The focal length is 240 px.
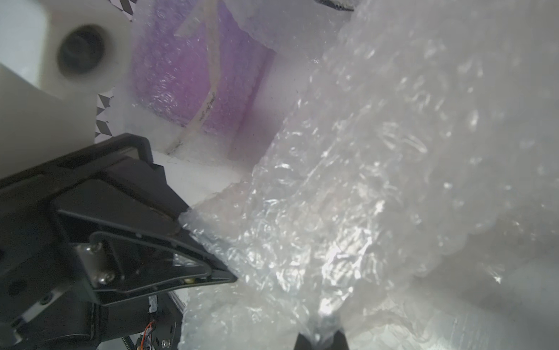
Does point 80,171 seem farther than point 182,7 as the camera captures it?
No

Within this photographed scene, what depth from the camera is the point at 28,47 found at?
0.252ft

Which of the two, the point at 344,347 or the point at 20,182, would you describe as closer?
the point at 344,347

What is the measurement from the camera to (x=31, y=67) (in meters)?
0.078

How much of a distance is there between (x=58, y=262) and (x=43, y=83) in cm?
9.1

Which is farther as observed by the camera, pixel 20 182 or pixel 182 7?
pixel 182 7

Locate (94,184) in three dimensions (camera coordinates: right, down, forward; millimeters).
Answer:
(-90, 5, 125)

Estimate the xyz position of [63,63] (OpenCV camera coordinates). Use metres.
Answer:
(-0.069, -0.033, 0.084)

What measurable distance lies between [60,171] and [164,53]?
136mm

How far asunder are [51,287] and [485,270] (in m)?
0.212

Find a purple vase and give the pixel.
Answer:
[199,65]

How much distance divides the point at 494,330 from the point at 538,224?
5.1cm

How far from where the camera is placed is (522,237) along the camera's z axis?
0.092 meters

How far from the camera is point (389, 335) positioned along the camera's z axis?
12.6cm

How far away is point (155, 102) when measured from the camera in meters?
0.226

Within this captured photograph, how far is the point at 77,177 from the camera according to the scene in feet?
0.402

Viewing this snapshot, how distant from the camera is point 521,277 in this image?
0.313 ft

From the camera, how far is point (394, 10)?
66mm
